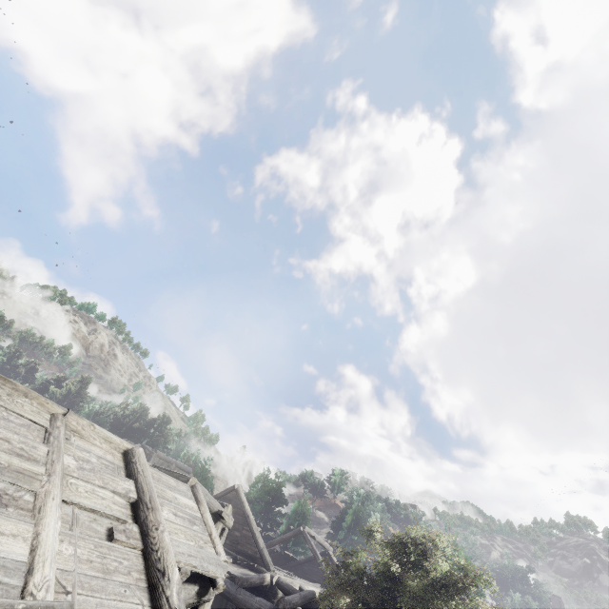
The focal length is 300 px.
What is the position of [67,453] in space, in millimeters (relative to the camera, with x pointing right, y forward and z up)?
(-4876, 6254, -3059)

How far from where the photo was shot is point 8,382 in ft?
20.7

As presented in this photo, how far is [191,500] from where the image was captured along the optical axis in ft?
28.5

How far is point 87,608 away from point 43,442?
3.24 m

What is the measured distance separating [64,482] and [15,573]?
1.89 m

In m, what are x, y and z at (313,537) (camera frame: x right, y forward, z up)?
(0.76, 25.53, -19.51)

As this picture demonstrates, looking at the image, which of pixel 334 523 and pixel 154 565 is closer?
pixel 154 565

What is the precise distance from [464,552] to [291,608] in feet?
67.0

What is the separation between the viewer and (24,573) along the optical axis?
3.84 meters

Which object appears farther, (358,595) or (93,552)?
(358,595)

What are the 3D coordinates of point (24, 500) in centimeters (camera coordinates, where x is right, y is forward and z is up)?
(-431, 469, -302)

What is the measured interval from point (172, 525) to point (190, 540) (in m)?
0.57

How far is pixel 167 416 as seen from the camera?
7794 cm

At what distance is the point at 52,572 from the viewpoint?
4.01m

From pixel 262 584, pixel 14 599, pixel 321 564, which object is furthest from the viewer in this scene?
pixel 321 564

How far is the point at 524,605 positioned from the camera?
53.1 metres

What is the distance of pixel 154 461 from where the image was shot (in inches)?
1016

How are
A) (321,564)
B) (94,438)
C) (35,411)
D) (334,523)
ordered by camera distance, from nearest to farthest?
(35,411)
(94,438)
(321,564)
(334,523)

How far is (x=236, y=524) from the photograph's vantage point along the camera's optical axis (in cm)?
1775

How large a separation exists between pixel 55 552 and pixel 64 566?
0.77ft

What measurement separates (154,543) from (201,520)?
2847mm

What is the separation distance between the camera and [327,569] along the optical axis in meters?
13.9
